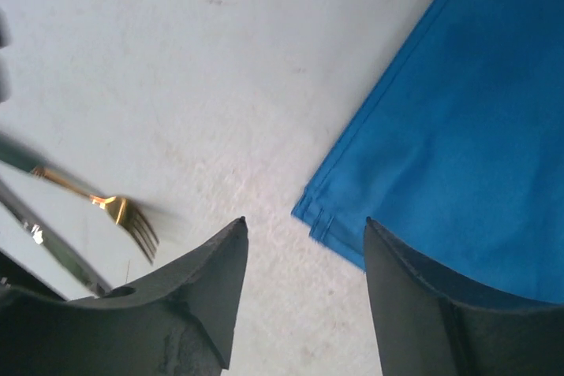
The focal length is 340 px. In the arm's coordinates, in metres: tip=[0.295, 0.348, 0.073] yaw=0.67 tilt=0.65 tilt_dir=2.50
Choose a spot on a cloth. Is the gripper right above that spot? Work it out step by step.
Cloth: pixel (483, 157)
Spot straight below the gripper: (324, 189)
Error right in the image ~ 0.087 m
Error up in the image ~ 0.023 m
Image right, in the arm's axes = (cos(yaw), sin(yaw)) = (cos(0.67), sin(0.67)) = (0.784, 0.621)
Image up, in the arm's axes = (-sin(yaw), cos(yaw)) = (-0.621, 0.784)
Move = error right * image right + error up * image up = 0.087 * (0.784, 0.621) + 0.023 * (-0.621, 0.784) = (0.054, 0.072) m
Goal = tip + move = (0.295, 0.348) + (0.054, 0.072) = (0.349, 0.420) m
Distance to move = sqrt(0.054**2 + 0.072**2) = 0.090 m
Lined up (within 0.02 m)? 0.090 >= 0.02, so no
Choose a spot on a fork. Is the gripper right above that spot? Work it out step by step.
Fork: pixel (120, 206)
Spot straight below the gripper: (324, 189)
Error right in the image ~ -0.146 m
Error up in the image ~ -0.021 m
Image right, in the arm's axes = (cos(yaw), sin(yaw)) = (cos(0.67), sin(0.67)) = (0.784, 0.621)
Image up, in the arm's axes = (-sin(yaw), cos(yaw)) = (-0.621, 0.784)
Move = error right * image right + error up * image up = -0.146 * (0.784, 0.621) + (-0.021) * (-0.621, 0.784) = (-0.101, -0.107) m
Goal = tip + move = (0.295, 0.348) + (-0.101, -0.107) = (0.194, 0.241) m
Distance to move = sqrt((-0.101)**2 + (-0.107)**2) = 0.147 m
Lined up (within 0.02 m)? 0.147 >= 0.02, so no
